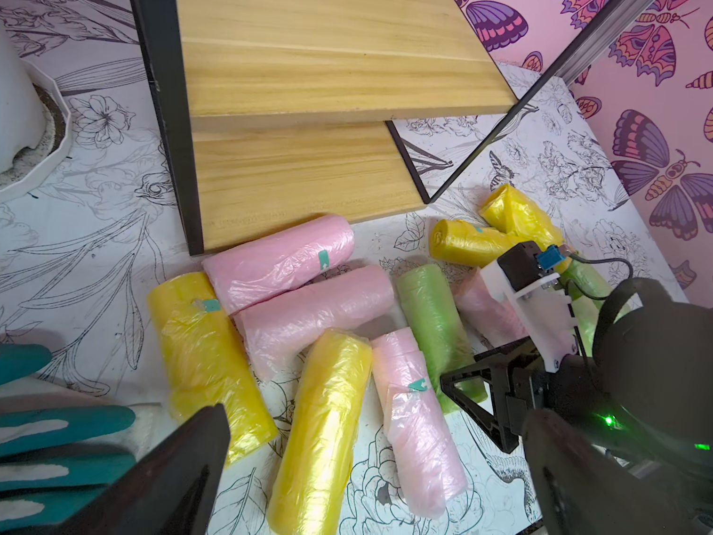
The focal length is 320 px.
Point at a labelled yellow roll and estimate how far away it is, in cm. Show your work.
Location: (466, 245)
Opposite edges: (470, 266), (478, 228)
Apparent span = √((478 - 470)² + (266 - 228)²) = 39 px
Actual span ≈ 4.6 cm
Distance from the camera = focal length · actual span / apparent span = 320 · 4.6 / 39 = 37.7 cm
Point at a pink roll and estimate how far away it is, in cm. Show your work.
Location: (266, 267)
Opposite edges: (213, 288), (352, 231)
Apparent span = √((352 - 213)² + (288 - 231)²) = 150 px
Actual span ≈ 13.7 cm
Distance from the camera = focal length · actual span / apparent span = 320 · 13.7 / 150 = 29.2 cm
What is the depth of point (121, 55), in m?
0.361
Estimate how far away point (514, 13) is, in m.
0.662
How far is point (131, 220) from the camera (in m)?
0.296
